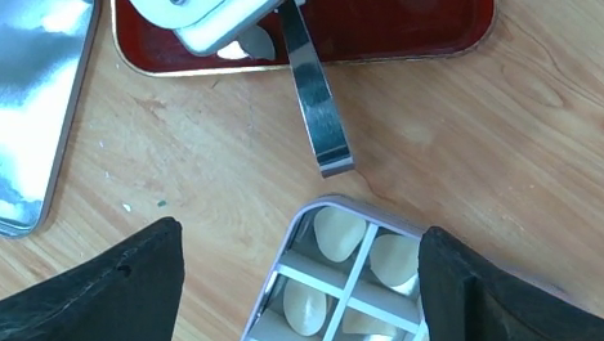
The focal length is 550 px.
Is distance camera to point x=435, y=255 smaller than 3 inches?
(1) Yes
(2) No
(2)
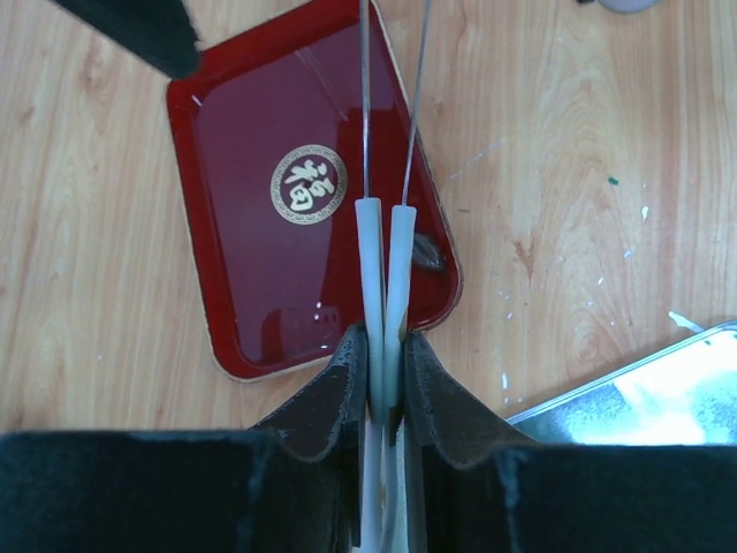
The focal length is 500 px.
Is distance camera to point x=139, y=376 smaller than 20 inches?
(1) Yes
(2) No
(1)
